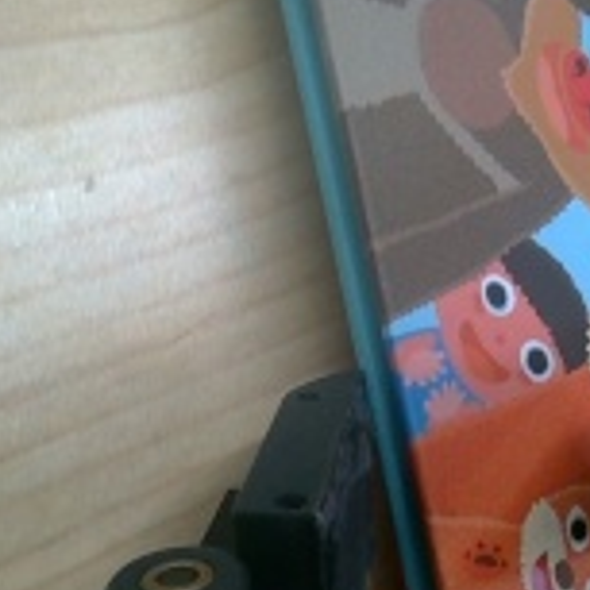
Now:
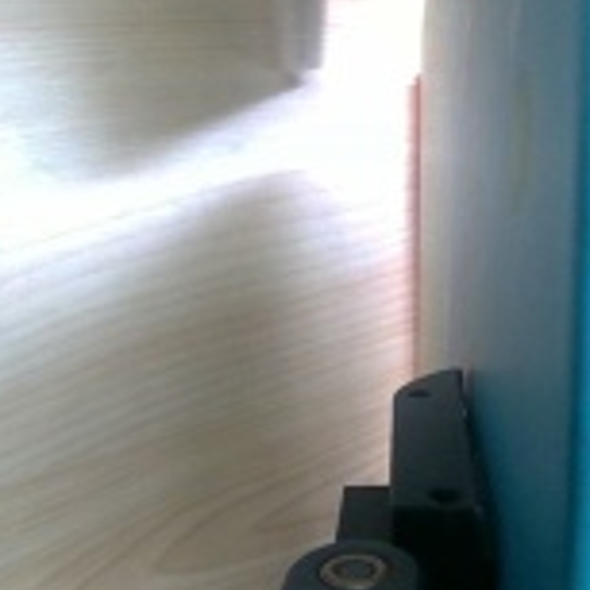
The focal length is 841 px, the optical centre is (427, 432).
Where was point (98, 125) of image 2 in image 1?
out of view
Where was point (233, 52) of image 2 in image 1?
out of view
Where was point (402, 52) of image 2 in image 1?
out of view
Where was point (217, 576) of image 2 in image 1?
out of view
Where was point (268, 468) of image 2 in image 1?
out of view
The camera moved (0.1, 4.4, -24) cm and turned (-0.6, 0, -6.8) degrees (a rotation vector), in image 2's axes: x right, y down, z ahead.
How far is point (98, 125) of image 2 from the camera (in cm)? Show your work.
Same point in image 1: out of view, so can't triangulate
Depth ≈ 29.6 cm
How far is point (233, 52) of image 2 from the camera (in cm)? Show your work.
Same point in image 1: out of view, so can't triangulate
Depth ≈ 32.2 cm
